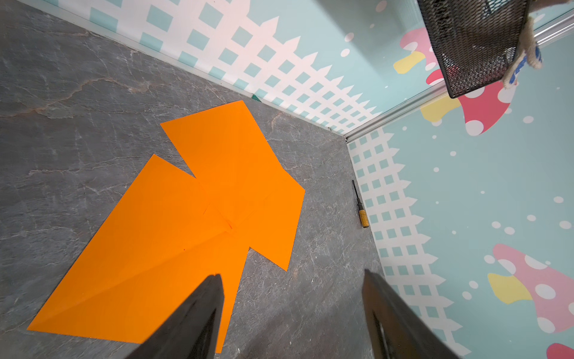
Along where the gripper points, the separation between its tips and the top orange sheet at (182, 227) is 6in.
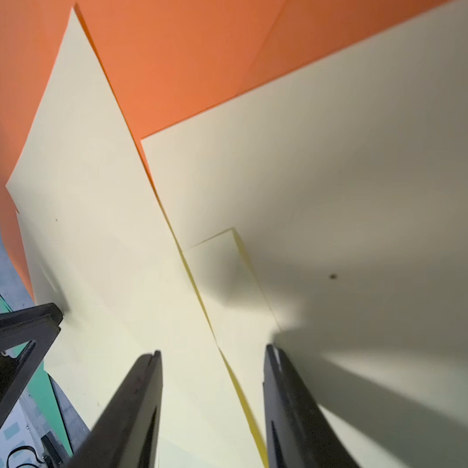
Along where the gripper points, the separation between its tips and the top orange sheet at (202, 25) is 1in.
